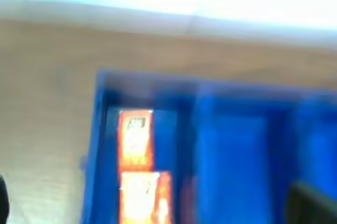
**Question:** Sideways move to line up with the orange packets seen at (134, 139), please. Measure in mm.
**Answer:** left 17 mm

**Question:** Along the approach direction, how far must the gripper still advance to reach the orange packets seen at (134, 139) in mm?
**Answer:** 192 mm

